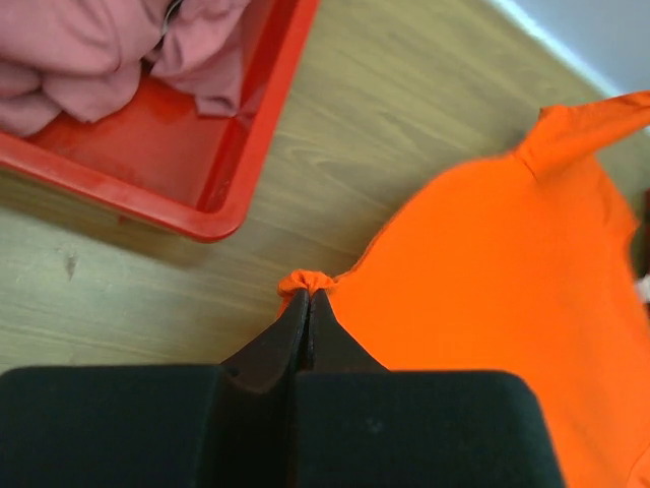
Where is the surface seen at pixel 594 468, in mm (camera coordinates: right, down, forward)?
(254, 208, 374)

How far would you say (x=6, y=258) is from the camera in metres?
0.225

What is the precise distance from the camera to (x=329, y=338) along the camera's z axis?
0.097 m

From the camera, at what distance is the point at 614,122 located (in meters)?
0.383

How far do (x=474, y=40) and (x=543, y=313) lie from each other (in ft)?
1.054

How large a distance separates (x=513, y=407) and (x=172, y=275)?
262 millimetres

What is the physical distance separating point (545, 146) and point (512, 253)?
121 mm

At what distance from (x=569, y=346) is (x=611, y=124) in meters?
0.224

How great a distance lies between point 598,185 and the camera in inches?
19.28

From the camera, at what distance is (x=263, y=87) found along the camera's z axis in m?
0.243

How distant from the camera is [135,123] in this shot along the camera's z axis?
26.7cm

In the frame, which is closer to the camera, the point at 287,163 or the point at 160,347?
the point at 160,347

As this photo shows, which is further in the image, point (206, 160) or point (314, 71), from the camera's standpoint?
point (314, 71)

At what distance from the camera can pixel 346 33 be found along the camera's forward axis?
1.225ft

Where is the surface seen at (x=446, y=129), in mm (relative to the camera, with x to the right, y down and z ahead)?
(124, -125, 415)

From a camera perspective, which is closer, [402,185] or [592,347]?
[402,185]

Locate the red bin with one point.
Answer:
(218, 192)

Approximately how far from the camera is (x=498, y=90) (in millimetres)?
470
